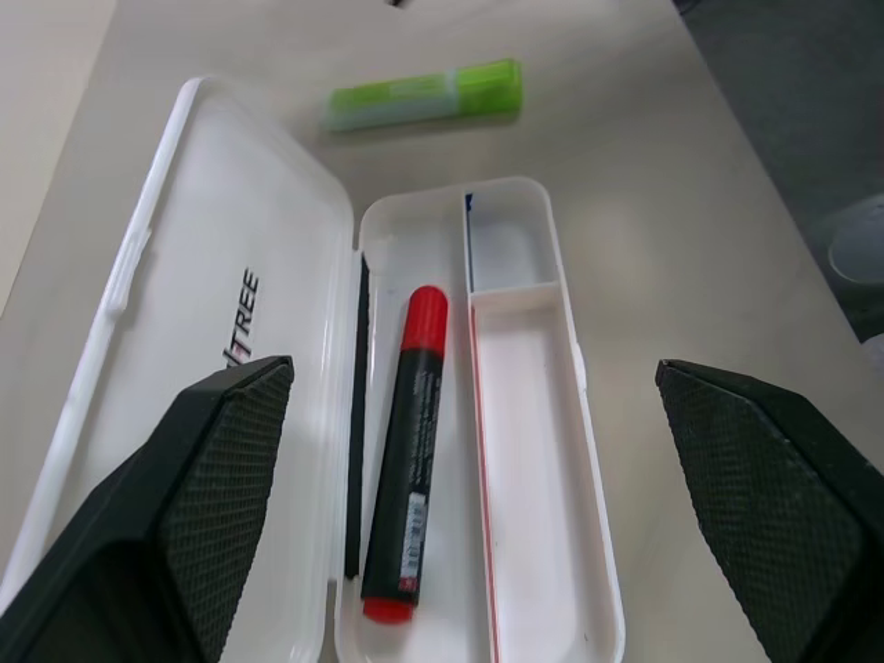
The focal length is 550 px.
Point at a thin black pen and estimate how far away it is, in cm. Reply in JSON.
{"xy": [361, 416], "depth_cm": 21.2}
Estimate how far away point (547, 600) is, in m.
0.17
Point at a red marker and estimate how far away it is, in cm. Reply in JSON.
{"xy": [404, 528], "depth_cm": 17.6}
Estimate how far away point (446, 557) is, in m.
0.19
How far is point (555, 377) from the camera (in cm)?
20.7
